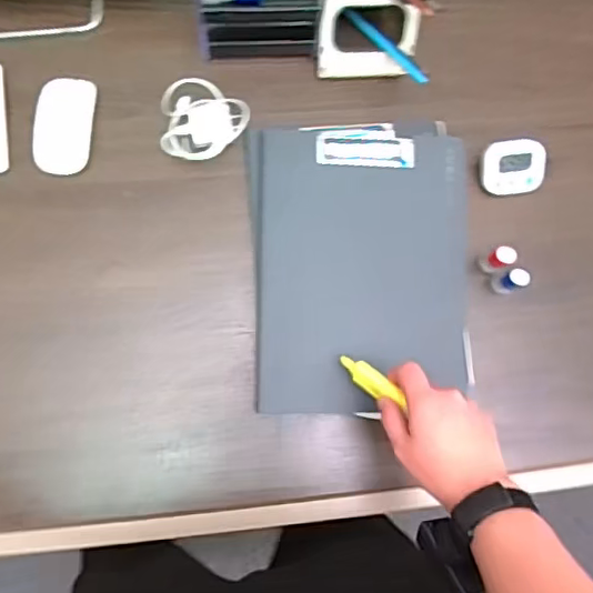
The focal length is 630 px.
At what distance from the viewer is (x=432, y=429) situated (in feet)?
1.82

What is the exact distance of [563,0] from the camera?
0.80 metres

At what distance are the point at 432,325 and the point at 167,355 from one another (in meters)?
0.30

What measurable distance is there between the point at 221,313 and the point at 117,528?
0.26 m

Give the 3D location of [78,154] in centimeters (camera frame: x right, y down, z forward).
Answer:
(-24.8, -16.1, 71.7)

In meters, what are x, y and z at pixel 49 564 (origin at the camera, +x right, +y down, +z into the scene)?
(-0.518, 0.562, 1.323)

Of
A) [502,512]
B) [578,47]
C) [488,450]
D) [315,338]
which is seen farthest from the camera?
[578,47]

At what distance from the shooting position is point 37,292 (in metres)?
0.72

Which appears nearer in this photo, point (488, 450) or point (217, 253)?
point (488, 450)

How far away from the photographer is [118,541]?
0.68 meters

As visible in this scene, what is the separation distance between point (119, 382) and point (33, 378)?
0.321ft

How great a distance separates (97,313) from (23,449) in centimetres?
17.2

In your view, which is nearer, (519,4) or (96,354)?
(96,354)

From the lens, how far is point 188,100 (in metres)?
0.74

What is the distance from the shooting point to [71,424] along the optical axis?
71.5 cm

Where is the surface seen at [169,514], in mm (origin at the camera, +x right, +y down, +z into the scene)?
(-139, 239, 692)

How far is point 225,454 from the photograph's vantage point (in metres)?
0.70

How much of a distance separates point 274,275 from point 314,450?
201 millimetres

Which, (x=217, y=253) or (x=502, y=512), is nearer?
(x=502, y=512)

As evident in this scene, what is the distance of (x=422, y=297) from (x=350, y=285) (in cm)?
8.3

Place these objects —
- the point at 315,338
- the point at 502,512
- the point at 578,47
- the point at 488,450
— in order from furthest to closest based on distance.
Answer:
1. the point at 578,47
2. the point at 315,338
3. the point at 488,450
4. the point at 502,512

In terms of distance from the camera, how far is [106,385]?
717 mm

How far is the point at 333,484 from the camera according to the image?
2.329 ft
